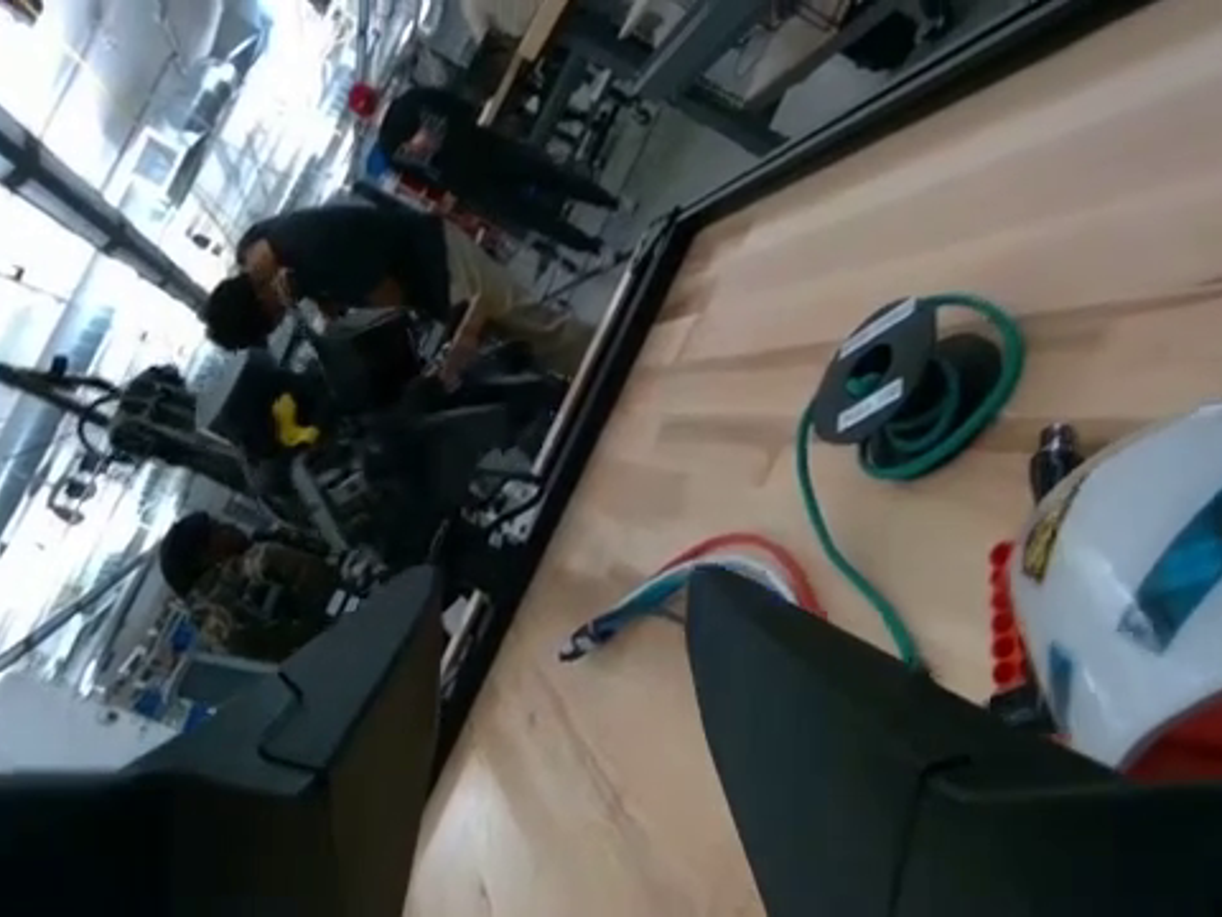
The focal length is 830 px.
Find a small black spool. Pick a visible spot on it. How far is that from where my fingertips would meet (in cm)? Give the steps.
Where the fingertips would meet: at (579, 592), depth: about 10.9 cm
Small black spool: at (894, 370), depth: about 32.0 cm
Ahead = object depth - fingertip depth = 32.0 - 10.9 = 21.1 cm
Right of the fingertips: about 14.3 cm
Down from the fingertips: about -5.0 cm
Distance = sqrt(ahead^2 + right^2 + down^2) = sqrt(21.1^2 + 14.3^2 + (-5.0)^2) = 26.0 cm
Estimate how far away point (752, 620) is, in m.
0.086
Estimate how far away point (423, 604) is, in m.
0.088
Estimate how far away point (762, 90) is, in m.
1.995
